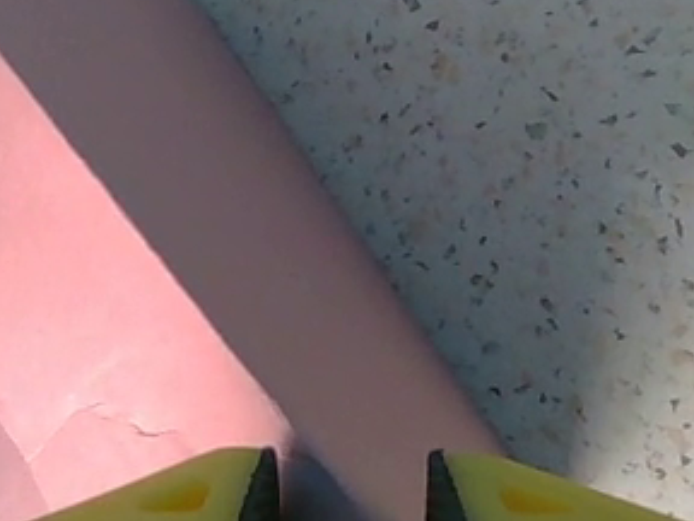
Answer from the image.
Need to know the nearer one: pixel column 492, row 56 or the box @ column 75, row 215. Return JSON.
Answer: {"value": "box @ column 75, row 215"}
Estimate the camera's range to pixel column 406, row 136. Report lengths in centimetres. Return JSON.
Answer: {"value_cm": 19.7}
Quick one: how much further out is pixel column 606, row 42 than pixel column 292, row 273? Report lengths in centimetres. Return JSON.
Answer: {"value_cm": 2.4}
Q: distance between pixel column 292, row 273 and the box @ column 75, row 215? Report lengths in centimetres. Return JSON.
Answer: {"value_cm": 3.8}
